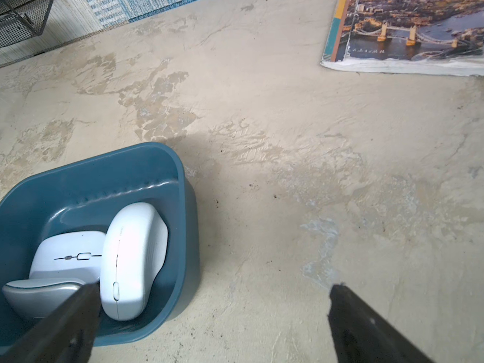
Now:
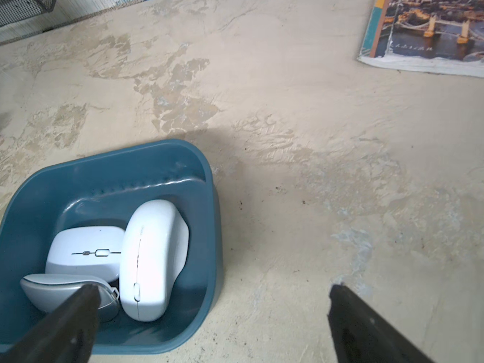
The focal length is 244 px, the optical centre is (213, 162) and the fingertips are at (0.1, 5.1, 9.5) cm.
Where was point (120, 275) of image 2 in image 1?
[100, 275]
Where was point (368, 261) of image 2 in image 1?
[335, 247]
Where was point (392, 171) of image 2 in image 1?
[354, 162]
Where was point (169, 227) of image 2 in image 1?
[147, 227]
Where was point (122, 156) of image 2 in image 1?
[102, 161]
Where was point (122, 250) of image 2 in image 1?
[102, 252]
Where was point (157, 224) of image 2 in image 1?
[136, 225]
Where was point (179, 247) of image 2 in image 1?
[158, 246]
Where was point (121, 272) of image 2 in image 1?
[101, 272]
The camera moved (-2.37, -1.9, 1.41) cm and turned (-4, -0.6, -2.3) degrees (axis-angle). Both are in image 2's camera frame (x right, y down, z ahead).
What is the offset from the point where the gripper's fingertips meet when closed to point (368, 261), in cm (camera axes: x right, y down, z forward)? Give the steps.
Match in image 1: (335, 247)
Lens distortion: small
With the camera's turn undone = (335, 247) rotated by (4, 0.6, 2.3) degrees = (332, 233)
Disparity in x = 332 - 368 = -36 px
Pixels from centre = 332 - 213 = 119 px
Depth = (focal length * move right - pixels from centre * move ahead) / disparity = (244 * (-2.37) - 119 * 1.41) / (-36) = (-578.28 - 167.79) / (-36) = -746.07 / (-36) = 20.7 cm
Right of the camera ~ 13.2 cm
Down from the camera ~ 7.9 cm
From the fingertips = (right, down, depth) - fingertips = (13.2, 7.9, 20.7) - (0.1, 5.1, 9.5) = (13.1, 2.8, 11.2) cm
Is that point where the fingertips would close? no
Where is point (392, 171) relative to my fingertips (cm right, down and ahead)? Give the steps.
Match in image 1: (354, 162)
Lens distortion: small
With the camera's turn undone = (354, 162) rotated by (4, 0.6, 2.3) degrees = (358, 151)
Disparity in x = 358 - 392 = -34 px
Pixels from centre = 358 - 213 = 145 px
Depth = (focal length * move right - pixels from centre * move ahead) / disparity = (244 * (-2.37) - 145 * 1.41) / (-34) = (-578.28 - 204.45) / (-34) = -782.73 / (-34) = 23.0 cm
Right of the camera = (x - centre x) * depth / focal length = (392 - 213) * 23.0 / 244 = 16.9 cm
Down from the camera = (y - centre y) * depth / focal length = (171 - 162) * 23.0 / 244 = 0.8 cm
From the fingertips = (right, down, depth) - fingertips = (16.9, 0.8, 23.0) - (0.1, 5.1, 9.5) = (16.8, -4.3, 13.5) cm
Is that point where the fingertips would close? no
